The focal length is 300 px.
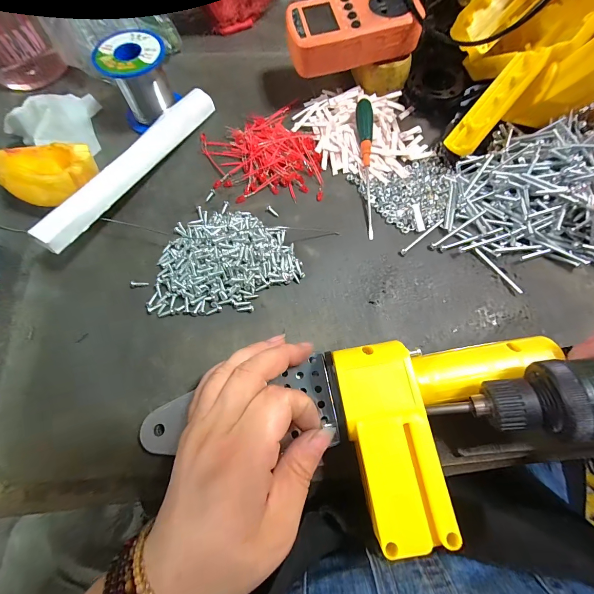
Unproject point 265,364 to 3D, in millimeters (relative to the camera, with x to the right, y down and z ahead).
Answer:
(-19, 41, 180)

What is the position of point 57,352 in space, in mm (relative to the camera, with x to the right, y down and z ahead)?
(-190, 44, 237)

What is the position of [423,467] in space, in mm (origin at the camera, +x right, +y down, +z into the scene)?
(72, 97, 169)

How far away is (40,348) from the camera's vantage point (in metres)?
0.238

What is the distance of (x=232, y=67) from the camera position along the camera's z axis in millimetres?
365

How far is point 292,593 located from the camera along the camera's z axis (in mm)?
159

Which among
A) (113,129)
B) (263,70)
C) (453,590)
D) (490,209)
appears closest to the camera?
(453,590)

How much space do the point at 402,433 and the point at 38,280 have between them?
31.4 cm

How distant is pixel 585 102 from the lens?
0.264 metres

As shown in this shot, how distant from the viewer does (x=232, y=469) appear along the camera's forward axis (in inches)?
5.68

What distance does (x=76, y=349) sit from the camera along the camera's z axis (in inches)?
9.38

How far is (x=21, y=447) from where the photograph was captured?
215 millimetres

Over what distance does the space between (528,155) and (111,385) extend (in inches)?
16.01

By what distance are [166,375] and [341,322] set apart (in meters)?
0.145

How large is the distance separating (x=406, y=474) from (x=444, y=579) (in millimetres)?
45

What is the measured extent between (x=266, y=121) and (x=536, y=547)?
0.393 m

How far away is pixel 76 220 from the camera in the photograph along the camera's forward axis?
24.6 centimetres

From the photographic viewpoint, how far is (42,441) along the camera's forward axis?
0.714ft

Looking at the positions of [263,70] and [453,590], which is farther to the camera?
[263,70]

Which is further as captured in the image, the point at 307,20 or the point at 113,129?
the point at 113,129

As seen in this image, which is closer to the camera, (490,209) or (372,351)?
(372,351)

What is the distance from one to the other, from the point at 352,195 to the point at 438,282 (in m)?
0.119

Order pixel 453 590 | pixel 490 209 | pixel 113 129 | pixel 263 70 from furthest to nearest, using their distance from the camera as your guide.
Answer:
1. pixel 263 70
2. pixel 113 129
3. pixel 490 209
4. pixel 453 590
